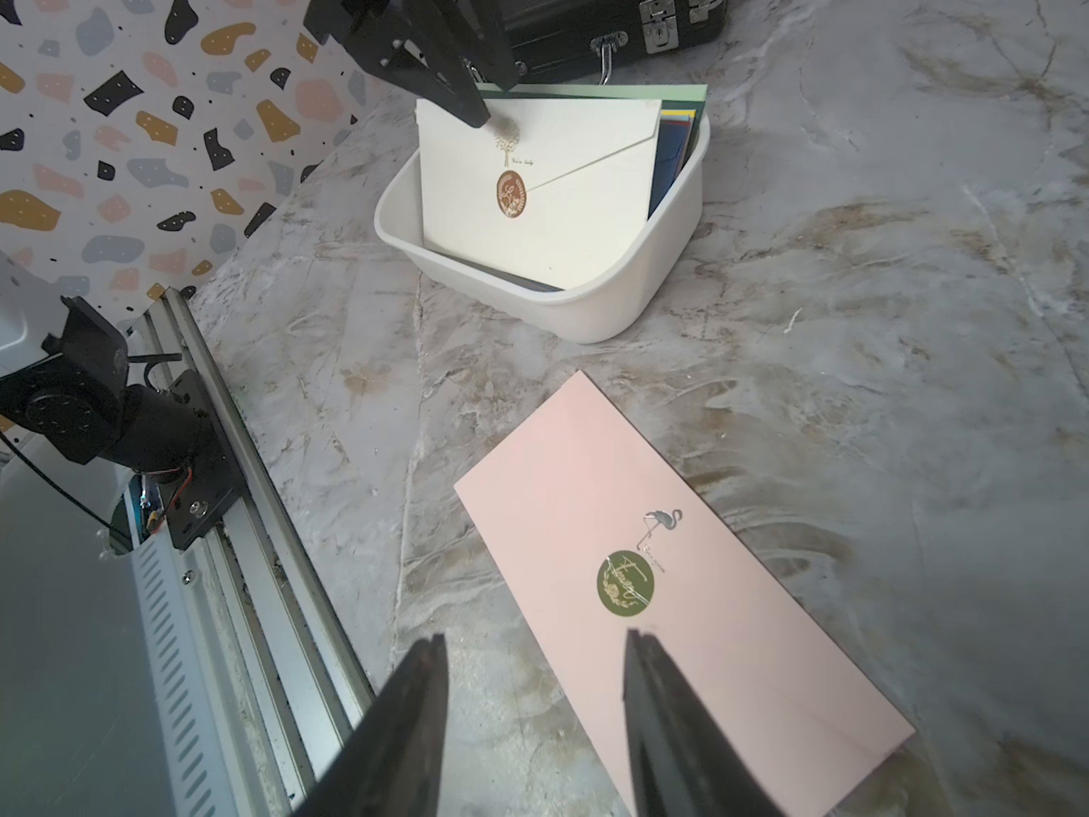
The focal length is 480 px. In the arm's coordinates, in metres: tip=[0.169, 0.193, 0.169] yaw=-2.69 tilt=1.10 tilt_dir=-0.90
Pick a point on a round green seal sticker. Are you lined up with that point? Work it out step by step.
Round green seal sticker: at (624, 575)
Where the gripper would land, going straight down: (674, 699)
Gap right in the picture ≈ -0.018 m
Gap up in the picture ≈ 0.051 m
Picture right, in the arm's axes = (cos(yaw), sin(yaw)) = (cos(-2.69), sin(-2.69)) = (-0.900, -0.436)
Picture up, in the arm's axes = (-sin(yaw), cos(yaw)) = (0.436, -0.900)
Move = gap right * picture right + gap up * picture up = -0.018 * (-0.900, -0.436) + 0.051 * (0.436, -0.900) = (0.038, -0.038) m
New position = tip + move = (0.169, 0.193) + (0.038, -0.038) = (0.207, 0.155) m
Length of the move = sqrt(0.038^2 + (-0.038)^2) = 0.054 m
Lined up (within 0.02 m)? 0.054 >= 0.02, so no
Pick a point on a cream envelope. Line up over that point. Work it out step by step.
Cream envelope: at (538, 182)
Where the gripper would land, going straight down: (674, 699)
Gap right in the picture ≈ -0.040 m
Gap up in the picture ≈ 0.288 m
Picture right, in the arm's axes = (cos(yaw), sin(yaw)) = (cos(-2.69), sin(-2.69)) = (-0.900, -0.436)
Picture up, in the arm's axes = (-sin(yaw), cos(yaw)) = (0.436, -0.900)
Move = gap right * picture right + gap up * picture up = -0.040 * (-0.900, -0.436) + 0.288 * (0.436, -0.900) = (0.162, -0.242) m
New position = tip + move = (0.169, 0.193) + (0.162, -0.242) = (0.331, -0.049) m
Length of the move = sqrt(0.162^2 + (-0.242)^2) = 0.291 m
Lined up before moving (within 0.02 m)? 0.291 >= 0.02, so no
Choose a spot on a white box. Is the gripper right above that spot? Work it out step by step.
White box: at (590, 312)
Where the gripper would land, going straight down: (674, 699)
Gap right in the picture ≈ -0.012 m
Gap up in the picture ≈ 0.178 m
Picture right, in the arm's axes = (cos(yaw), sin(yaw)) = (cos(-2.69), sin(-2.69)) = (-0.900, -0.436)
Picture up, in the arm's axes = (-sin(yaw), cos(yaw)) = (0.436, -0.900)
Move = gap right * picture right + gap up * picture up = -0.012 * (-0.900, -0.436) + 0.178 * (0.436, -0.900) = (0.088, -0.155) m
New position = tip + move = (0.169, 0.193) + (0.088, -0.155) = (0.257, 0.038) m
Length of the move = sqrt(0.088^2 + (-0.155)^2) = 0.178 m
Lined up (within 0.02 m)? 0.178 >= 0.02, so no
